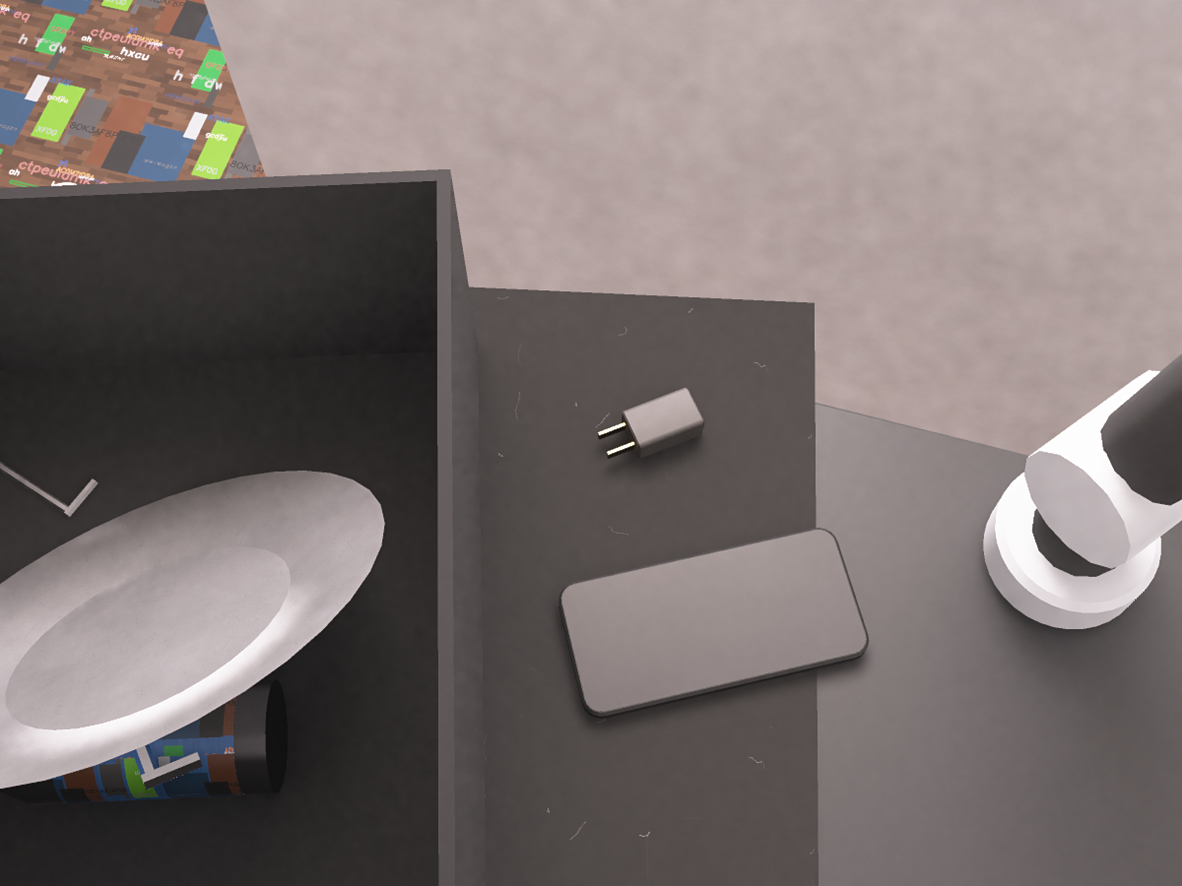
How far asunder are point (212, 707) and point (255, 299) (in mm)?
264

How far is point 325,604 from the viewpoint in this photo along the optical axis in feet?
2.146

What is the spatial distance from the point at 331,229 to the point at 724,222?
1.835 feet

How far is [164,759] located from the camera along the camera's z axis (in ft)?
2.307

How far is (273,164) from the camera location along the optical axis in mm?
1354

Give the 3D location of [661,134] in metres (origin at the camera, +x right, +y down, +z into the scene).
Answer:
(0.054, -0.239, 1.151)

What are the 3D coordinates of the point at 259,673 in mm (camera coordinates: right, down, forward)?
(-137, 95, 615)

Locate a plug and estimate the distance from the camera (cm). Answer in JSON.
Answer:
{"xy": [658, 424], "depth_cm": 81.5}

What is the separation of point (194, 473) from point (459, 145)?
509mm

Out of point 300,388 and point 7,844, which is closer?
point 7,844

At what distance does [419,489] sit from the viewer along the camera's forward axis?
0.815 m

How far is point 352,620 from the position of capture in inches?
30.87

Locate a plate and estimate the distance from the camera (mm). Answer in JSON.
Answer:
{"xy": [172, 613], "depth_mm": 716}

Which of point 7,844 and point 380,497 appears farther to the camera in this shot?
point 380,497

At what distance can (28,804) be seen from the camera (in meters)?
0.745

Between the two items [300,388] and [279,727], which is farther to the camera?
[300,388]

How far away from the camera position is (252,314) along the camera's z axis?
2.639ft

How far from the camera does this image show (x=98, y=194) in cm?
69.8

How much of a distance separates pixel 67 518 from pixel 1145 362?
870 millimetres
